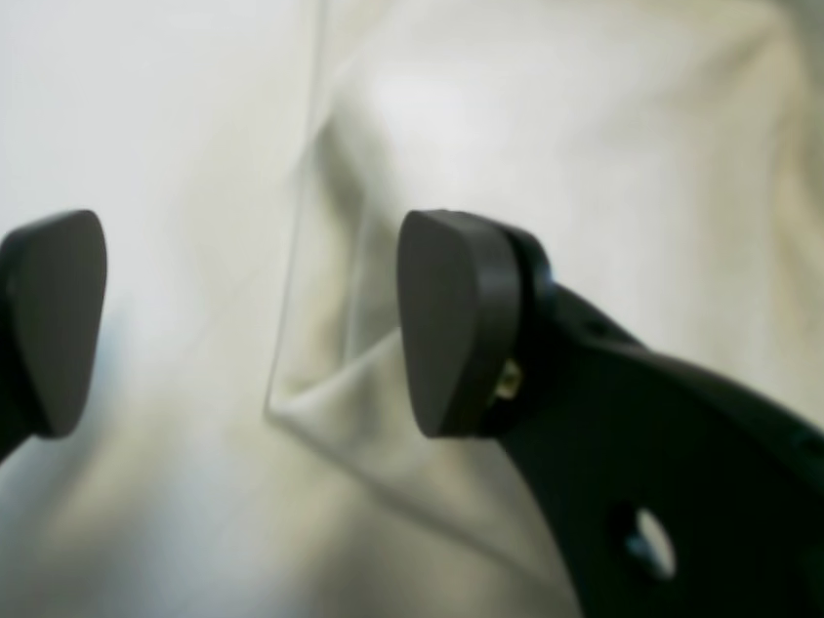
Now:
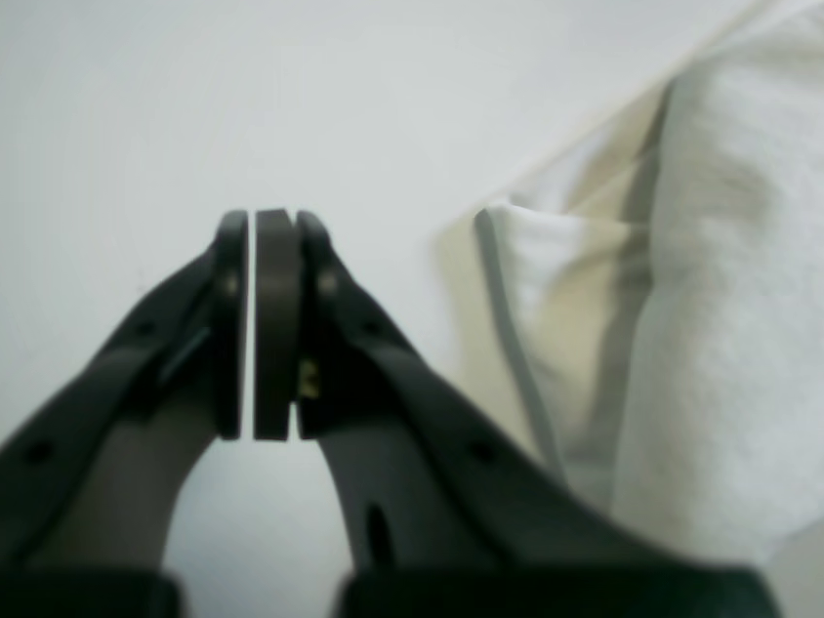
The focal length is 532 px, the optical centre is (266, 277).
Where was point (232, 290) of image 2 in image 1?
on the gripper
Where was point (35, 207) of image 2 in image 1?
out of view
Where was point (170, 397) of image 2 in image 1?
on the gripper
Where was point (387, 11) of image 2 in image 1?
out of view
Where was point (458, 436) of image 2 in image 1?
on the gripper
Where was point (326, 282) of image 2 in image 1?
on the gripper
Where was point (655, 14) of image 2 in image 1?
out of view
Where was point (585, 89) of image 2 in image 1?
out of view
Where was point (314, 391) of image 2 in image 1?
on the gripper
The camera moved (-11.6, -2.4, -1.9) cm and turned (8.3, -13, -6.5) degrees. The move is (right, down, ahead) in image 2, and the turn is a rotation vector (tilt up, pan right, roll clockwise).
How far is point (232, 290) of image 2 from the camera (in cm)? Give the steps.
Match in image 1: it moves with the camera, so can't triangulate
Estimated depth ≈ 9.2 cm
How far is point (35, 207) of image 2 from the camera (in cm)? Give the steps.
Match in image 1: out of view, so can't triangulate
Estimated depth ≈ 30.9 cm
